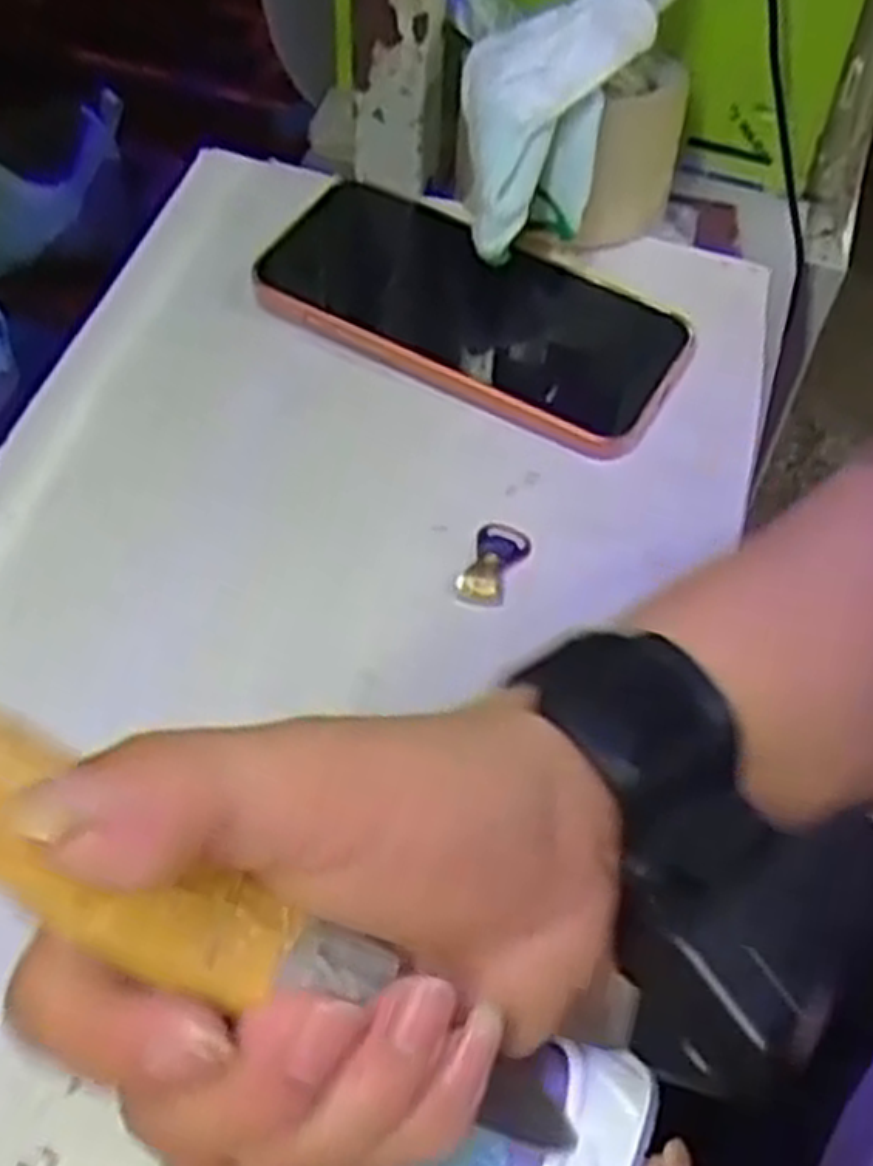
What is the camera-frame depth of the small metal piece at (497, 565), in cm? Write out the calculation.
Opposite edges: (511, 527), (475, 604)
Physical span parallel to the image plane ≈ 2.9 cm
Apparent span = √((511 - 475)² + (604 - 527)²) = 85 px
Focal length ≈ 1220 px
Depth = focal length · physical span / apparent span = 1220 · 2.9 / 85 = 41.6 cm
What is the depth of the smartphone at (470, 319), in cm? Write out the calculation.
Opposite edges: (286, 229), (663, 400)
Physical span parallel to the image plane ≈ 16.4 cm
Apparent span = √((663 - 286)² + (400 - 229)²) = 414 px
Depth = focal length · physical span / apparent span = 1220 · 16.4 / 414 = 48.3 cm
